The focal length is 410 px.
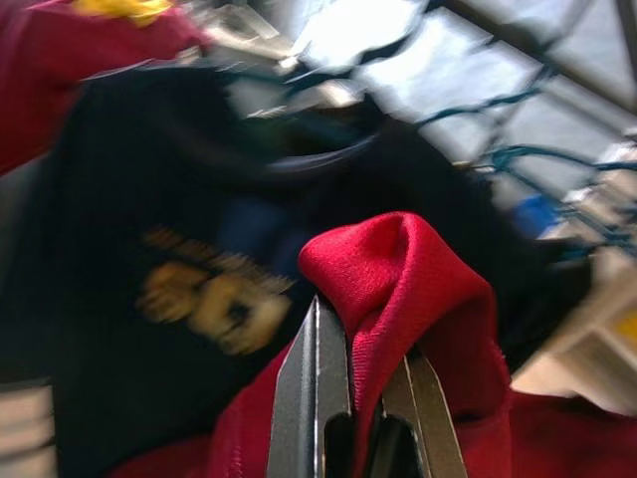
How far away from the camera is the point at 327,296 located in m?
0.089

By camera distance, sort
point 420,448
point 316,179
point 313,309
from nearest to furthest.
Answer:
point 420,448, point 313,309, point 316,179

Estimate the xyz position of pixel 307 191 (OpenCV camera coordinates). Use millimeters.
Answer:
(-8, -27, 233)

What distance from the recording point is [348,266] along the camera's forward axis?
89mm

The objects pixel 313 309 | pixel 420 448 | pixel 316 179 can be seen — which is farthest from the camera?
pixel 316 179

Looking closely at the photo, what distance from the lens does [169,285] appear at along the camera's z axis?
1.024ft

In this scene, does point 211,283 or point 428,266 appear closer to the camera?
point 428,266

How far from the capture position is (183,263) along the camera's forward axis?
29.2 centimetres

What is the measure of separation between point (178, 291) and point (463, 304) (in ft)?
0.867

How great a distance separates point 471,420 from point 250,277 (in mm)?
197

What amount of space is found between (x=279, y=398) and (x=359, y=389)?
14mm

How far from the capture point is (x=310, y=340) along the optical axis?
7.9cm

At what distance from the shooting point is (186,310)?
1.061ft

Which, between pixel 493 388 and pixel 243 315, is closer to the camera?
pixel 493 388

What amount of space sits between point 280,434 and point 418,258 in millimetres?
42

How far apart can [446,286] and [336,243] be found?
28 millimetres

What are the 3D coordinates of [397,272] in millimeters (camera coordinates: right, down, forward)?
(16, 7, 84)

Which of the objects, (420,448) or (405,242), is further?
(405,242)

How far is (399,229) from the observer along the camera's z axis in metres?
0.093

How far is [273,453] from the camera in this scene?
0.206 ft

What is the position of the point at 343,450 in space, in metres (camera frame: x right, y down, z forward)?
(0.004, 0.035, 0.066)

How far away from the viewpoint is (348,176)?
22.4 centimetres
